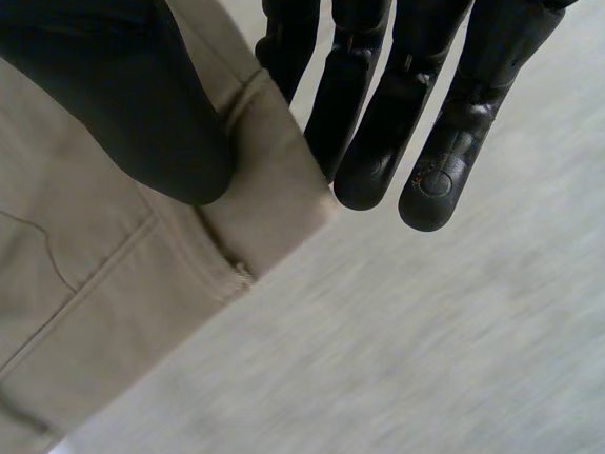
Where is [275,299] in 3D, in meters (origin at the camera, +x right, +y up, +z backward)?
(-0.036, -0.095, -0.547)

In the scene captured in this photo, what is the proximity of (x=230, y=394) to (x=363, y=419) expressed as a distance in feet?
0.573

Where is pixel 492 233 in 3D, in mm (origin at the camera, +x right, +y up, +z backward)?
(269, -9, -586)

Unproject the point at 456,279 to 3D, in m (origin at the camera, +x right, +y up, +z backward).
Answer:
(0.212, -0.073, -0.574)

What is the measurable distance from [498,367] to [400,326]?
0.148m

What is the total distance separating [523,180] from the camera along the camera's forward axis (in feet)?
1.966

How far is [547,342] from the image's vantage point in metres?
0.578

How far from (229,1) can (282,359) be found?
50.3 centimetres

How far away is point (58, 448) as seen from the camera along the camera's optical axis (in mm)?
502

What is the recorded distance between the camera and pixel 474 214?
1.924ft

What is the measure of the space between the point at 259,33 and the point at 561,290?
564 millimetres

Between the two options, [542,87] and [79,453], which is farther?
[542,87]

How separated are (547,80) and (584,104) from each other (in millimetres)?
67

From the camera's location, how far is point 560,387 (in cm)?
57.2

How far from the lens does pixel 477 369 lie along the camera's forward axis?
1.850 feet

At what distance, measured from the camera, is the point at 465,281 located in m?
0.575

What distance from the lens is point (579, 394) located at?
57.4 cm

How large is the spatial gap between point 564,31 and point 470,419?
0.589 meters

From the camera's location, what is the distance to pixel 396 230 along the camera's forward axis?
0.573 meters
